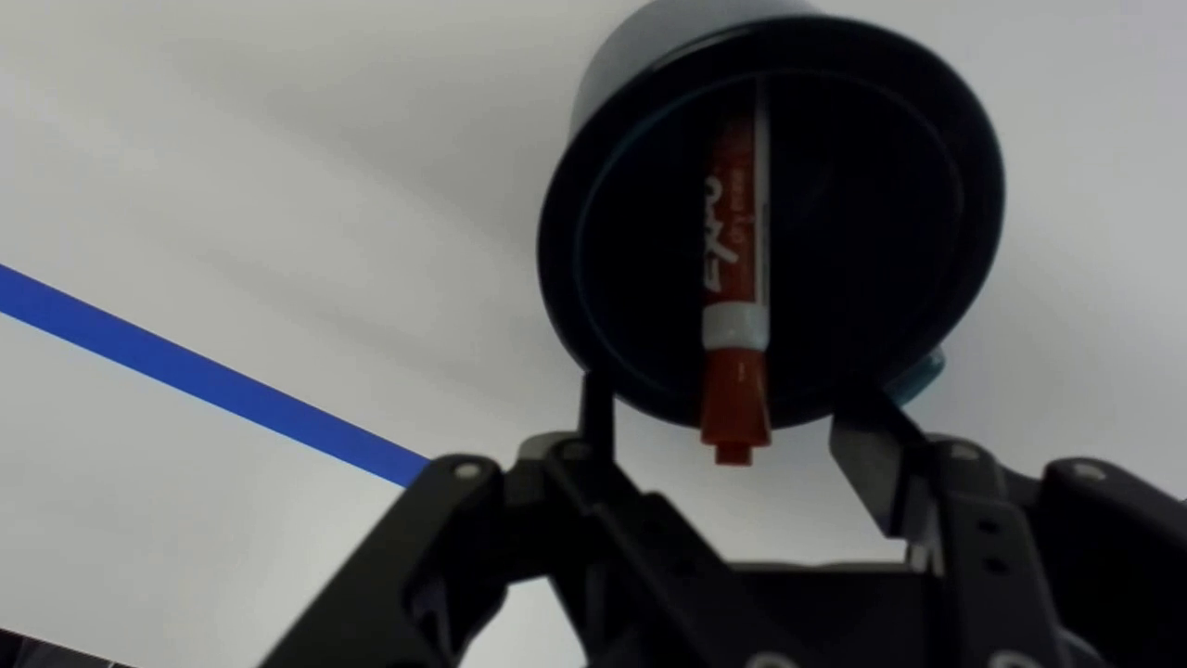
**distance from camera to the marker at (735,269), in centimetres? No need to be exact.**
16 centimetres

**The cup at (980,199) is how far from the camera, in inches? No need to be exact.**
6 inches

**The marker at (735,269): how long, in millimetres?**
83 millimetres

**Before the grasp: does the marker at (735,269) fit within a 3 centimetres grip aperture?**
Yes

